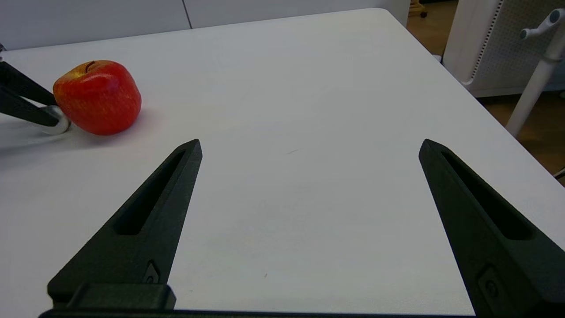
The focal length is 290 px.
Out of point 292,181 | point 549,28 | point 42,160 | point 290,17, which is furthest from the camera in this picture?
point 549,28

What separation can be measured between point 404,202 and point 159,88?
1.273 ft

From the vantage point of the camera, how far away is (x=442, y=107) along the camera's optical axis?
0.36 metres

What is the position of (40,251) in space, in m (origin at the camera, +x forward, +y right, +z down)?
(0.268, -0.230, 0.086)

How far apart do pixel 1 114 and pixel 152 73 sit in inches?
8.69

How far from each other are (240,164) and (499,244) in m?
0.26

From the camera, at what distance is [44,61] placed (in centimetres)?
55.8

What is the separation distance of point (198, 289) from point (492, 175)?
0.30 meters

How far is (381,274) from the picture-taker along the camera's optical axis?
226 millimetres

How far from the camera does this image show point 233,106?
394 millimetres

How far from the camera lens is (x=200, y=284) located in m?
0.23

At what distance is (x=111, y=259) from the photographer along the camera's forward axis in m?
0.07

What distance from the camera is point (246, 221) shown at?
269 mm

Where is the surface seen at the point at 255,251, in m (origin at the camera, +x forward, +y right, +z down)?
(0.248, -0.024, 0.079)

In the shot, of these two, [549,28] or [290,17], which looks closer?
[290,17]

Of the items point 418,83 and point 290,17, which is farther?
point 290,17

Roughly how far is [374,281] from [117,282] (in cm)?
20.1

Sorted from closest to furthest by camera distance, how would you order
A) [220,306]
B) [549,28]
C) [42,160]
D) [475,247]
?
1. [475,247]
2. [220,306]
3. [42,160]
4. [549,28]

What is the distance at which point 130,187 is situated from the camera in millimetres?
311

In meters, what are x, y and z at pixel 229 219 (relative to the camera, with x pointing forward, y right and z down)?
(0.271, -0.051, 0.056)

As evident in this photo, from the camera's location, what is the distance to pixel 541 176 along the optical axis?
27.4cm

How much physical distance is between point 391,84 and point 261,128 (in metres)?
0.20

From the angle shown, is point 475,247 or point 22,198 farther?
point 22,198
